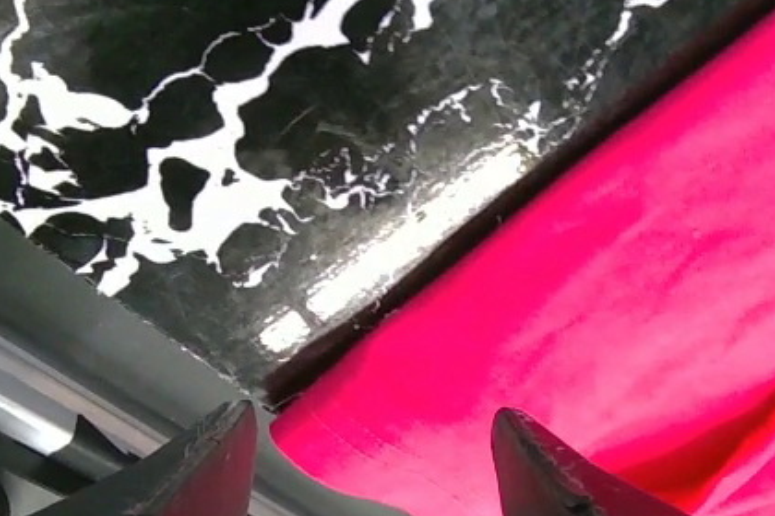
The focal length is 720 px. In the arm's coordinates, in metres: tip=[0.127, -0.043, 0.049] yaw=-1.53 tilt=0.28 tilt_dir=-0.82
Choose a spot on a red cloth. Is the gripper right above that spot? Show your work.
Red cloth: at (726, 308)
Spot straight below the gripper: (339, 301)
Error right in the picture ≈ 0.110 m
Error up in the picture ≈ -0.013 m
Picture right, in the arm's axes = (cos(yaw), sin(yaw)) = (cos(-1.53), sin(-1.53)) = (0.041, -0.999)
Picture up, in the arm's axes = (-sin(yaw), cos(yaw)) = (0.999, 0.041)
Move = error right · picture right + error up · picture up = 0.110 · (0.041, -0.999) + (-0.013) · (0.999, 0.041) = (-0.008, -0.110) m
Goal = tip + move = (0.127, -0.043) + (-0.008, -0.110) = (0.119, -0.153) m
Distance to move = √((-0.008)² + (-0.110)²) = 0.110 m
Lined up (within 0.02 m)? 0.110 ≥ 0.02, so no
